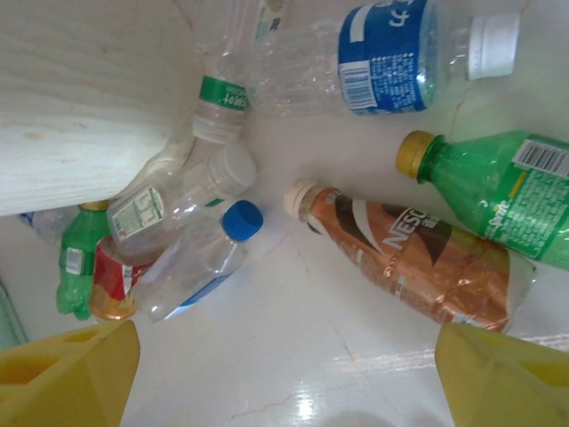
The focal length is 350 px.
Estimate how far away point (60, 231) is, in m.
0.415
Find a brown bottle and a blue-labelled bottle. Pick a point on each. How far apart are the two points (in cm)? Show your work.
Brown bottle: pixel (418, 262), depth ≈ 19.4 cm
Blue-labelled bottle: pixel (391, 53), depth ≈ 18.4 cm
Difference across the image ≈ 11.4 cm
Depth difference = 19.4 - 18.4 = 1.0 cm
Total distance = √(difference across the image² + depth difference²) = √(11.4² + 1.0²) = 11.4 cm
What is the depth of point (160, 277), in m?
0.325
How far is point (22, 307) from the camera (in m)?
0.622
